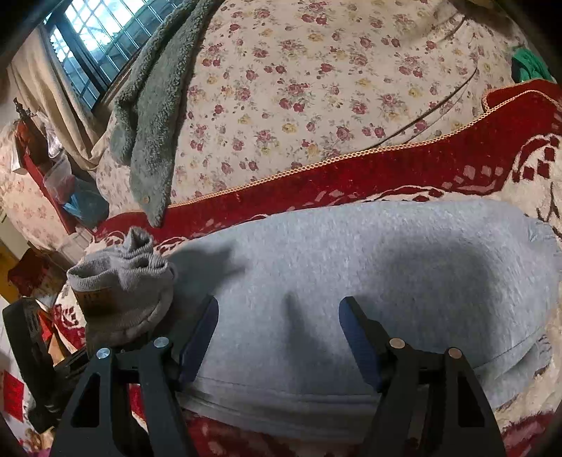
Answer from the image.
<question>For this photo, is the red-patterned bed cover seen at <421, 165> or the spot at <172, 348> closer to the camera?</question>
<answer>spot at <172, 348></answer>
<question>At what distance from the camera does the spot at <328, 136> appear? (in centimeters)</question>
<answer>35.3</answer>
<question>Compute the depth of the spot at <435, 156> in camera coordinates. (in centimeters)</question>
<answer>27.3</answer>
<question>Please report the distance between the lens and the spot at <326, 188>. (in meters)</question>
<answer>0.360</answer>
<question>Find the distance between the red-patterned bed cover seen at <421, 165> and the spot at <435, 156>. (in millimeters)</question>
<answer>33</answer>
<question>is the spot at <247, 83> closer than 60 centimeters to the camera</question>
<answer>yep</answer>
